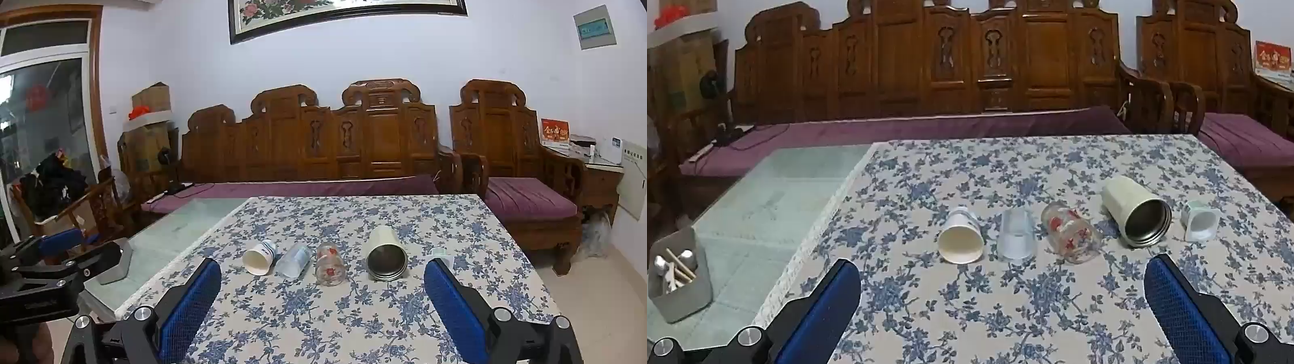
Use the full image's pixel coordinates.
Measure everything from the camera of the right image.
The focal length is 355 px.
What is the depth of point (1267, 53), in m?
1.52
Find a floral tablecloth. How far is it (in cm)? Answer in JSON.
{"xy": [1004, 345], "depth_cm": 39.4}
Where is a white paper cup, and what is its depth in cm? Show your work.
Pixel: (961, 237)
Opposite edges: (937, 241), (981, 231)
Size in pixels = √((981 - 937)² + (241 - 231)²) = 45 px
Real size ≈ 6.9 cm
Depth = focal length · real size / size in pixels = 355 · 6.9 / 45 = 54.4 cm
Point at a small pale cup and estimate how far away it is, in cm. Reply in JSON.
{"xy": [1198, 220], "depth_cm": 54.5}
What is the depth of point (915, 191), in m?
0.74
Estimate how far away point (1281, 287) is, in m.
0.41
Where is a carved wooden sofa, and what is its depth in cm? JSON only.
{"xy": [935, 68], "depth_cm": 160.6}
